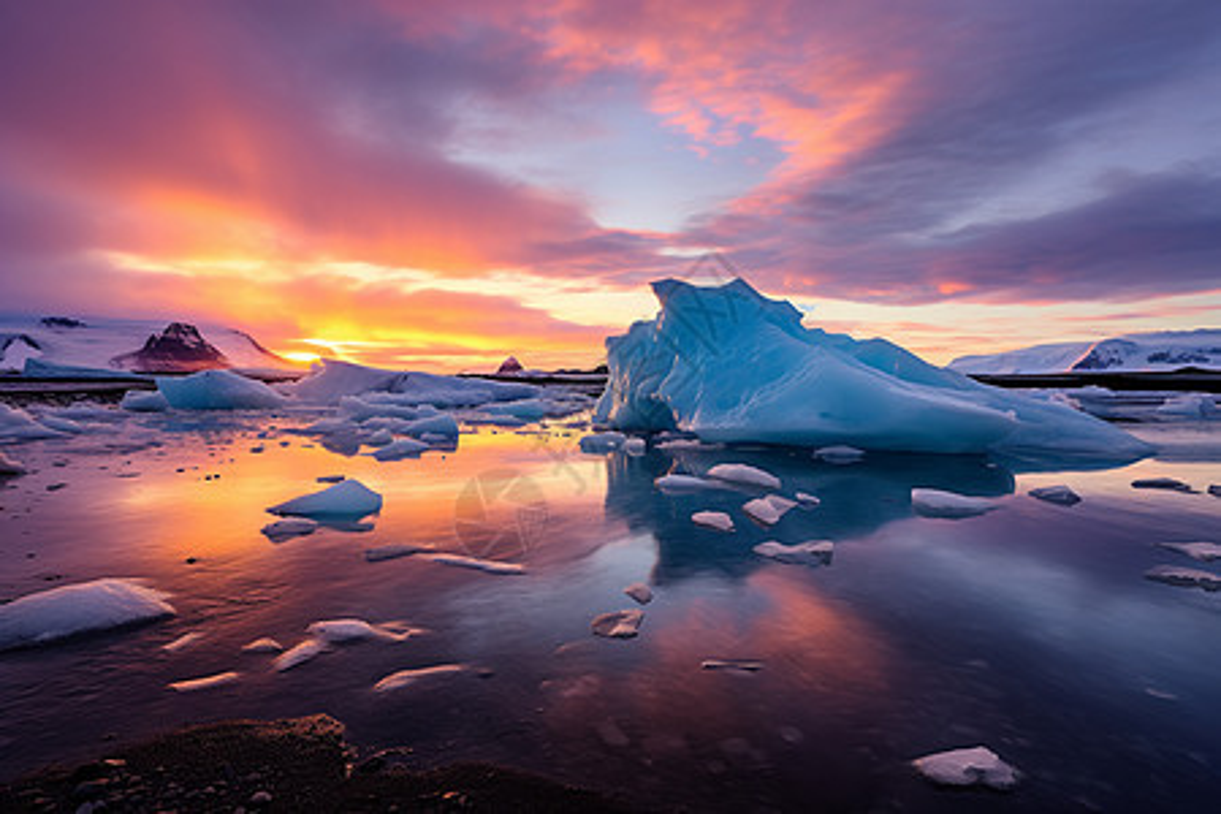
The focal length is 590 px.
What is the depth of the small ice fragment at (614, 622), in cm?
289.6
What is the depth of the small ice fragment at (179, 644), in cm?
261.5
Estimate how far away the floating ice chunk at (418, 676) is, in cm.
232.3
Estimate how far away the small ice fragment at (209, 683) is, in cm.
227.1
